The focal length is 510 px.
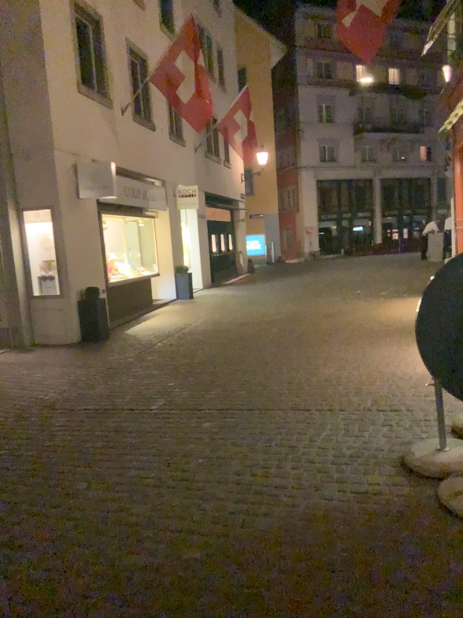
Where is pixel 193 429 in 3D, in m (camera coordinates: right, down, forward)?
(-0.31, 1.05, 4.23)

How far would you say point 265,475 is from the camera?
3248 mm

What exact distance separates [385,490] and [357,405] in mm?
1404

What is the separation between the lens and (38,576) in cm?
250

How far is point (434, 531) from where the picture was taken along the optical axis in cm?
246

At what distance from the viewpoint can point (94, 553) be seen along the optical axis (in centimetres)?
264

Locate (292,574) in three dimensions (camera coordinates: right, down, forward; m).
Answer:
(0.27, 1.21, 2.28)

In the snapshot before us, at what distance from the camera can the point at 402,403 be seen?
13.5ft

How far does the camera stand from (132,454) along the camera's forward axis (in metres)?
3.87

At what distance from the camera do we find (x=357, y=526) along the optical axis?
2562 mm

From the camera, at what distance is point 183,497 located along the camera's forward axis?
3096 millimetres

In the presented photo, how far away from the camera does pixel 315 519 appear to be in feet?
8.77

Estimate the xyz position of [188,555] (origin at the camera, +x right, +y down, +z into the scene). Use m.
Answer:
(-0.21, 1.24, 2.51)

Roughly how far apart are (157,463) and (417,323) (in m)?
2.02

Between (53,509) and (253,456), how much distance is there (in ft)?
4.38
